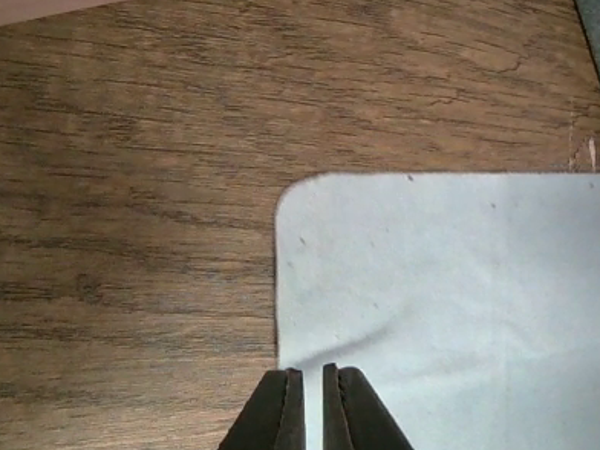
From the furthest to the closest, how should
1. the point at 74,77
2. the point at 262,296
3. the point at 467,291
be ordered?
the point at 467,291, the point at 262,296, the point at 74,77

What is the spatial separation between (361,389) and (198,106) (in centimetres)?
7.2

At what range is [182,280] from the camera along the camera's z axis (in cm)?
13.0

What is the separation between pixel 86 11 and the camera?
0.117 metres

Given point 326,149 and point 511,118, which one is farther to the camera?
point 511,118

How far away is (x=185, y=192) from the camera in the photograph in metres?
0.129

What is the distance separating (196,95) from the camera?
129 mm

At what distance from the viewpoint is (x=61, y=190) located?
0.117 m

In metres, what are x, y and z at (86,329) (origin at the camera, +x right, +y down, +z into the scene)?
(-0.043, 0.021, 0.121)

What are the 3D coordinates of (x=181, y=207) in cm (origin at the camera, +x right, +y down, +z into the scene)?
(-2.5, -0.4, 12.9)

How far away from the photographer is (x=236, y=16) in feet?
0.431

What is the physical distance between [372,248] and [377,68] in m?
0.046

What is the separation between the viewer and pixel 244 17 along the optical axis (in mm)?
132

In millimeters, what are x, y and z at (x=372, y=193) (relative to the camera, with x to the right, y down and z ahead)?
(18, -8, 151)

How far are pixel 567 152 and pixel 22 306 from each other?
0.156m

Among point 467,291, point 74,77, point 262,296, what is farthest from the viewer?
point 467,291

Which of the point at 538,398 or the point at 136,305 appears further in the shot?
the point at 538,398

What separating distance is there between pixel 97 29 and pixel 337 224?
69 mm

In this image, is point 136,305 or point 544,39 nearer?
point 136,305

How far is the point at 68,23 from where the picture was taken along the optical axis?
11.6 centimetres

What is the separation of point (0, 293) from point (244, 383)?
55mm

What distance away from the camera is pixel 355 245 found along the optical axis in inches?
5.88
